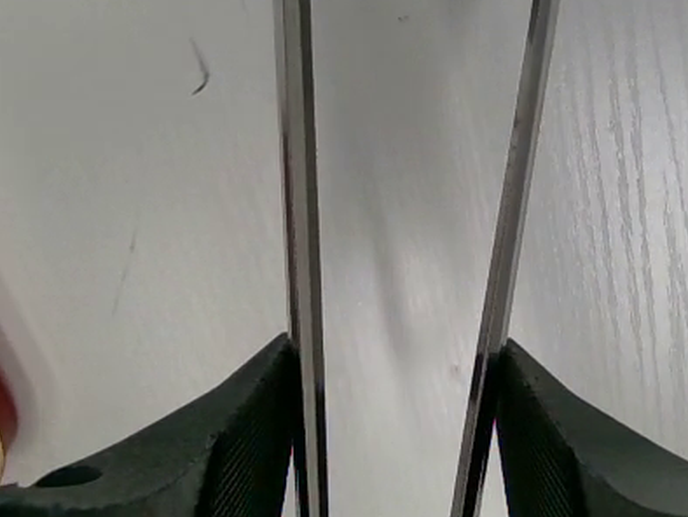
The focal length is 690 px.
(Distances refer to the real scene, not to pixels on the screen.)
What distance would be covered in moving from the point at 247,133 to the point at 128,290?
0.07 meters

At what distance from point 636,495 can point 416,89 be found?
0.473ft

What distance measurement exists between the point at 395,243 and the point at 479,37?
0.06 metres

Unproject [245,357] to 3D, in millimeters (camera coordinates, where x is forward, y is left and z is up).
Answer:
(228, 32, -32)

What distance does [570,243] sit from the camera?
197mm

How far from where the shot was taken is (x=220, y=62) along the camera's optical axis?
7.69 inches

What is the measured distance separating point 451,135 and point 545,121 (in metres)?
0.03

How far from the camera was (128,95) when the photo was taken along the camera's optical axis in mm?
203

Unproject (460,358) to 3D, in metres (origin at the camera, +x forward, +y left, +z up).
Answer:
(0.215, -0.037, -0.032)

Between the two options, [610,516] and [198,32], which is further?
[198,32]

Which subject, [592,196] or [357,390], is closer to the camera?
[592,196]

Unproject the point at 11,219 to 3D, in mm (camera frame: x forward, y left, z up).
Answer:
(224, 104, 12)

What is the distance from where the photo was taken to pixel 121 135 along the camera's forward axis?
20.8 centimetres

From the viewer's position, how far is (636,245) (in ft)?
0.64

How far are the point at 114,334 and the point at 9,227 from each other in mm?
46

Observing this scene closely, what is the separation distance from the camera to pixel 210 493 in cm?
7.8

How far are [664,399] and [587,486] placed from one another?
0.16m

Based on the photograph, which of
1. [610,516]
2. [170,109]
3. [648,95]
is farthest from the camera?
[170,109]

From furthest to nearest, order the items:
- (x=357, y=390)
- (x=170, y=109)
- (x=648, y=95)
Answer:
(x=357, y=390)
(x=170, y=109)
(x=648, y=95)

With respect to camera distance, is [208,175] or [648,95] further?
[208,175]

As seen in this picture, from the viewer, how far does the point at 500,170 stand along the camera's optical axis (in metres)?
0.19

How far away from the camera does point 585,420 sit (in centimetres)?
9.3

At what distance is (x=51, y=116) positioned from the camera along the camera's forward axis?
21.0 centimetres
